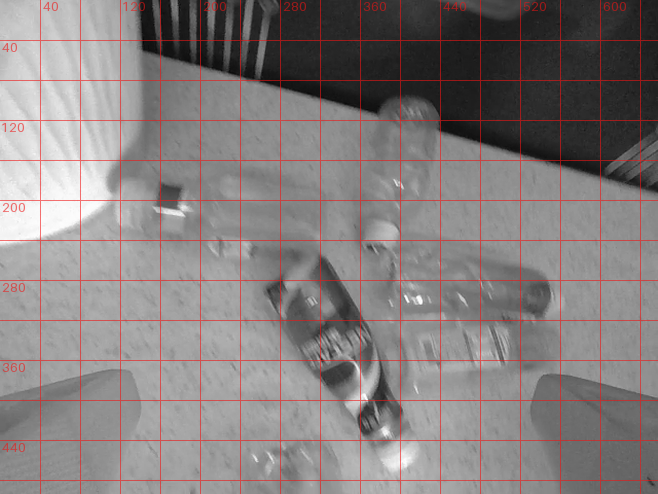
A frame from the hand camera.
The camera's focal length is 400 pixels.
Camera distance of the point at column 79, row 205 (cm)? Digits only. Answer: 31
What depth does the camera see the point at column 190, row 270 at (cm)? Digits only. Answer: 34
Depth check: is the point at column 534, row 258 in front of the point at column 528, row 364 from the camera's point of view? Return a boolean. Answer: False
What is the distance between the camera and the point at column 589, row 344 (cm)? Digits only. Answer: 41
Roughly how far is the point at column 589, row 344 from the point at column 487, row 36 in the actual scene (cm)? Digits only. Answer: 34
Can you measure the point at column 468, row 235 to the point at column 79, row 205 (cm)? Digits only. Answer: 37
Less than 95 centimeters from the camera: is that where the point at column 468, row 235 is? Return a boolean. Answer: True
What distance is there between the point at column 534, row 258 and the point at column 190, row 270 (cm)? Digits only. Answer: 37
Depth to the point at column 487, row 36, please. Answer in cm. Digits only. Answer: 41
